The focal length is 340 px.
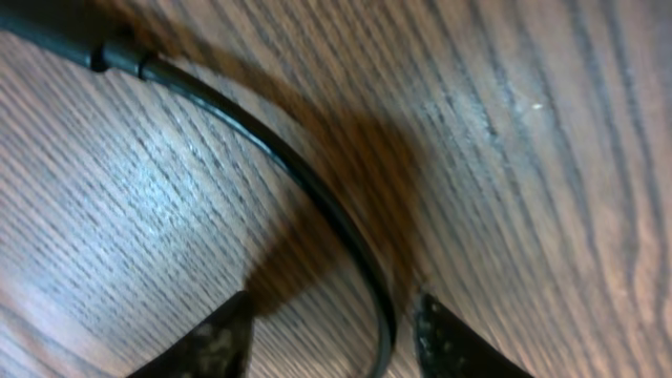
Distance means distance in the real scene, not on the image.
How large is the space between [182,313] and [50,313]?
0.134ft

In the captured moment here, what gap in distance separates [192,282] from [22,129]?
2.14 inches

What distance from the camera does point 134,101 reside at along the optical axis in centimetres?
7.5

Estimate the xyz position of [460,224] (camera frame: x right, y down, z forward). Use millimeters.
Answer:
(30, 9, 84)

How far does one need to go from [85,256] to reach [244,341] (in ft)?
0.17

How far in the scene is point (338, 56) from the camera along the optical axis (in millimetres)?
70

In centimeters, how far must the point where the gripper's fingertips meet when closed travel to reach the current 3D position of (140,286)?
5.5

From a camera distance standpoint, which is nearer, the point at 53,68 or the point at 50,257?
the point at 53,68

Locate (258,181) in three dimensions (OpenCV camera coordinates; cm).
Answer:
(-1.9, -0.2, 8.2)

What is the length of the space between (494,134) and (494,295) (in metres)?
0.04

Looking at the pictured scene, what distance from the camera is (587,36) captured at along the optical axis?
0.07 metres

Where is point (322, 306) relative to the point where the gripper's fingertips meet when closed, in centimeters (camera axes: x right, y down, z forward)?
(-0.3, -0.1, 0.1)

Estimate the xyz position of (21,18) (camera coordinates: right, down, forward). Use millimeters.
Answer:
(-61, -33, 66)

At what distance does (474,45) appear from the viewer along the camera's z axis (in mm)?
68

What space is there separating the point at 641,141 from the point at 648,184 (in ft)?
0.04

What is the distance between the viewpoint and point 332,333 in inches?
3.95

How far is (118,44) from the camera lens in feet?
0.22

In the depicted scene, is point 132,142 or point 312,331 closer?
point 132,142

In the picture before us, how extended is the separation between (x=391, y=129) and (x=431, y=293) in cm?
4.7

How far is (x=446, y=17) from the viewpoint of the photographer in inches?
2.61

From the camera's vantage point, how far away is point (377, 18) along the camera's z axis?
67 mm

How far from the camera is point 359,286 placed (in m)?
0.09

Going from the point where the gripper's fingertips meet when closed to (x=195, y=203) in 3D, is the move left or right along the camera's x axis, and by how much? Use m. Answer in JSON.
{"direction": "left", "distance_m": 0.034}
